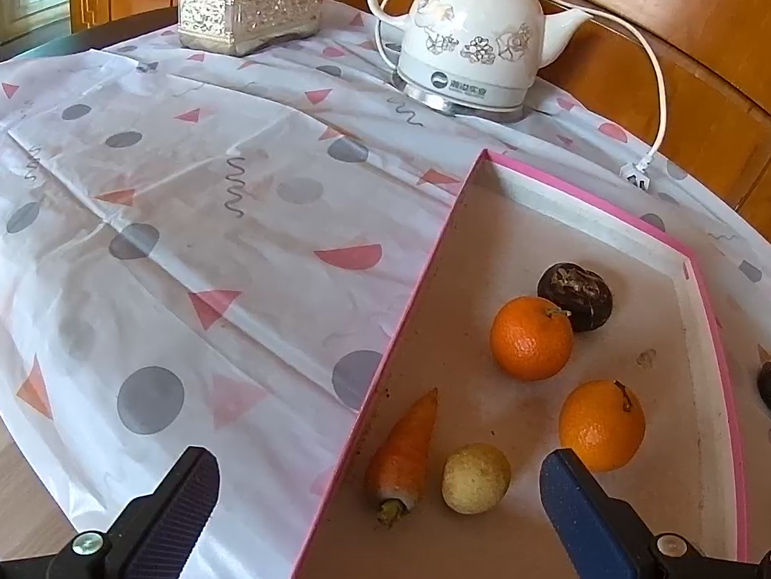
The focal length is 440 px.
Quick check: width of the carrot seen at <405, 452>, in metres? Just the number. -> 0.019
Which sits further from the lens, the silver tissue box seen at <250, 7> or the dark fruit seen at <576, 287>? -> silver tissue box
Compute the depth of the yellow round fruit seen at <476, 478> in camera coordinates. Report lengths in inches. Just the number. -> 5.8
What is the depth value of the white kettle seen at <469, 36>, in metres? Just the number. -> 0.351
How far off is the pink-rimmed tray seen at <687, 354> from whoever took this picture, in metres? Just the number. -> 0.247
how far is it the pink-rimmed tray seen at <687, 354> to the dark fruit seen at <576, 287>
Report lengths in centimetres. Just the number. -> 11.1
